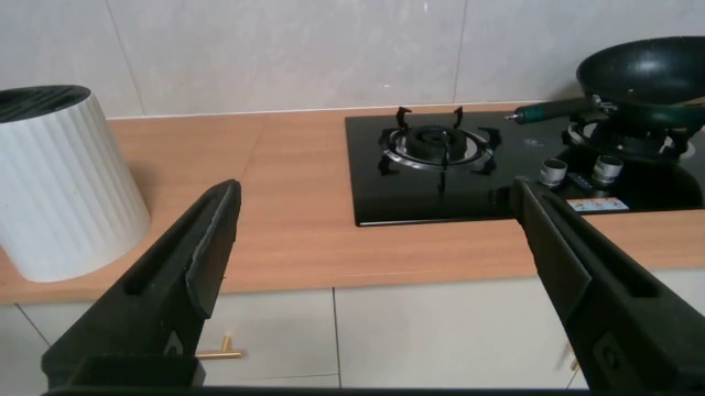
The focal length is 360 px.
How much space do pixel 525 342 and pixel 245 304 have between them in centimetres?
47.9

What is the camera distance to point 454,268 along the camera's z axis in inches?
18.23

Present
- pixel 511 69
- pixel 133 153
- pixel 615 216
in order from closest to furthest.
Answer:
pixel 615 216 → pixel 133 153 → pixel 511 69

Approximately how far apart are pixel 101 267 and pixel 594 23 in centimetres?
113.9

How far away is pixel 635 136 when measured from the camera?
623 mm

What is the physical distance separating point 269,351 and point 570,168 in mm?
611

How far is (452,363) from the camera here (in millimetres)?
651

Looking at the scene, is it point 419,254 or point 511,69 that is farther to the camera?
point 511,69

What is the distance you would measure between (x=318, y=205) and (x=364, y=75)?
18.63 inches

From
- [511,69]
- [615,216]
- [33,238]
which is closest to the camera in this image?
[33,238]

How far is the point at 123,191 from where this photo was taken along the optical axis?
1.530 feet

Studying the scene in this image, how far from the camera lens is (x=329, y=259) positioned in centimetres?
47.1

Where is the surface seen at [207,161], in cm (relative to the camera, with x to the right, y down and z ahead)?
(-27.4, -6.8, 68.6)

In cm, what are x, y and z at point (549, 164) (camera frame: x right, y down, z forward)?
(34.9, -5.7, 62.7)

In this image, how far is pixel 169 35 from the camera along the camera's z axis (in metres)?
0.82

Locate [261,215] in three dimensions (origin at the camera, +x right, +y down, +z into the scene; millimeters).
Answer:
(-135, 28, 547)

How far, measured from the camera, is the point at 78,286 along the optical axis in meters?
0.43

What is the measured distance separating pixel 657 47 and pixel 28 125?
108.1cm

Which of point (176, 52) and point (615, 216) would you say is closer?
point (615, 216)

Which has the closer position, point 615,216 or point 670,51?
point 615,216

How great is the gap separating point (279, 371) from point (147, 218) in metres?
0.33

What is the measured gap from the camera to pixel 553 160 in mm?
646

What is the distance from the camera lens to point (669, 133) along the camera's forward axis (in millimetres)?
600
